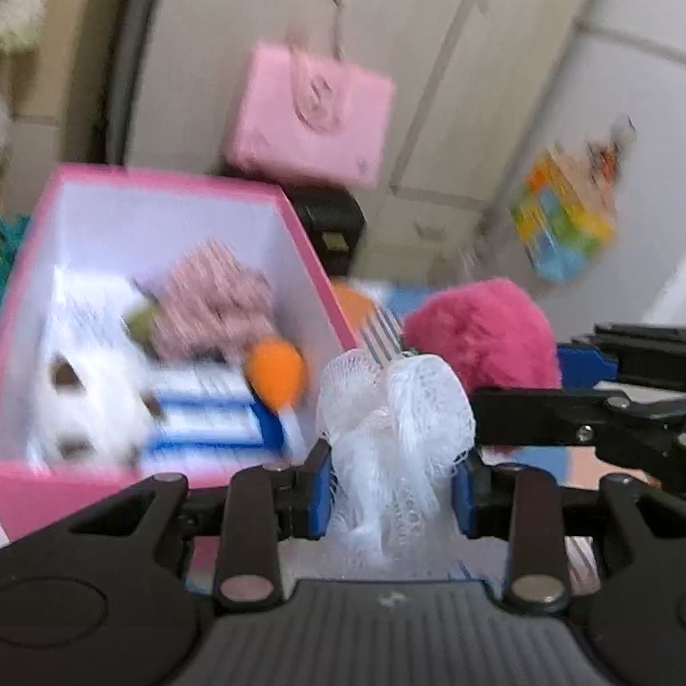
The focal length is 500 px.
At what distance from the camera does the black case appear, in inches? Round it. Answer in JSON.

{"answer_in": 40}

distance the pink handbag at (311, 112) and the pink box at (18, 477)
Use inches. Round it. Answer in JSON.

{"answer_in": 37}

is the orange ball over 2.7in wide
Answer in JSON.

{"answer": false}

